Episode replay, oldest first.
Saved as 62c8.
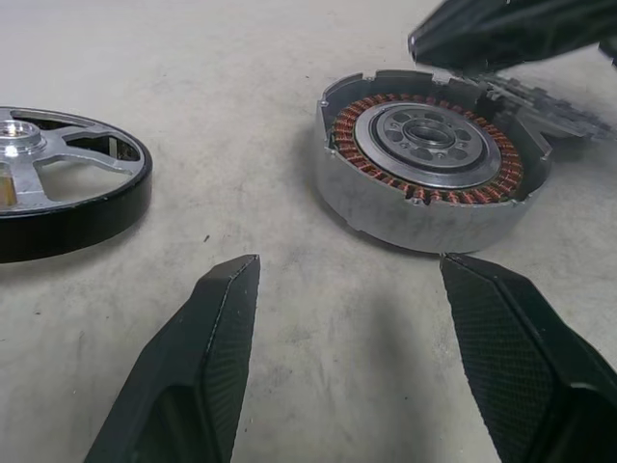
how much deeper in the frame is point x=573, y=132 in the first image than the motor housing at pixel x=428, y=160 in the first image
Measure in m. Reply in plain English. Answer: From the camera, point x=573, y=132 in the first image is more distant than the motor housing at pixel x=428, y=160 in the first image by 0.032 metres.
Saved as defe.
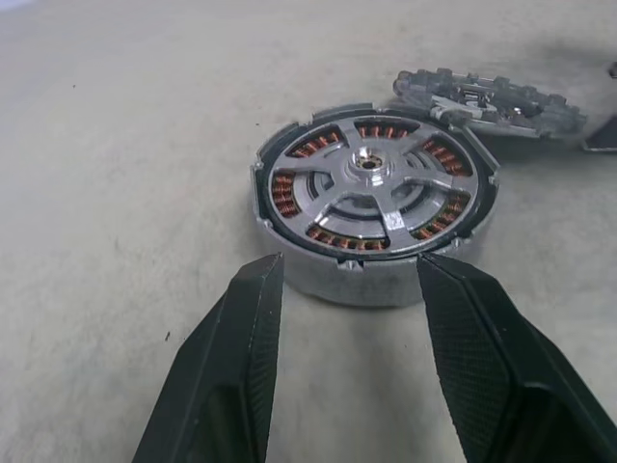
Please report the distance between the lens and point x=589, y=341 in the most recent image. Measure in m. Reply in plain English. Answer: Looking through the camera, point x=589, y=341 in the most recent image is about 0.122 metres away.
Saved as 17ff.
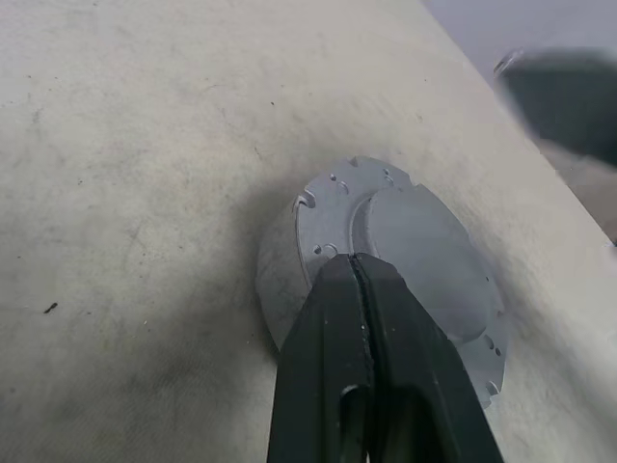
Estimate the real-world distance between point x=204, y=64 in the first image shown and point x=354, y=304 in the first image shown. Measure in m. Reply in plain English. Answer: Taking depth into account, point x=204, y=64 in the first image shown and point x=354, y=304 in the first image shown are 0.183 metres apart.
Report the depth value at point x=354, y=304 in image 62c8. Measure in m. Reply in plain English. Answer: Looking through the camera, point x=354, y=304 in image 62c8 is about 0.124 metres away.
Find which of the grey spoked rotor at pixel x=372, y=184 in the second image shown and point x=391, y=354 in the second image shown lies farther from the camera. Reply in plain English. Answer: Ranking the grey spoked rotor at pixel x=372, y=184 in the second image shown and point x=391, y=354 in the second image shown by depth, the farther comes out as the grey spoked rotor at pixel x=372, y=184 in the second image shown.
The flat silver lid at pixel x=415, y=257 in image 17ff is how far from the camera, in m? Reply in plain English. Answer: Measured from the camera, the flat silver lid at pixel x=415, y=257 in image 17ff is 0.121 metres away.
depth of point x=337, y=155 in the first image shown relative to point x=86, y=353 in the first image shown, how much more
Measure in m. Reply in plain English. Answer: Point x=337, y=155 in the first image shown sits deeper in the scene than point x=86, y=353 in the first image shown, by 0.028 metres.
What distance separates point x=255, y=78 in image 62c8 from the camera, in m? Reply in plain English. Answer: Looking through the camera, point x=255, y=78 in image 62c8 is about 0.225 metres away.
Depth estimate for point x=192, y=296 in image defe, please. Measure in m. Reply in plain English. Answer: From the lens, point x=192, y=296 in image defe is about 0.149 metres away.
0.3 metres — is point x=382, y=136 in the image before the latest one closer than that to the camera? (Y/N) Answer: Y
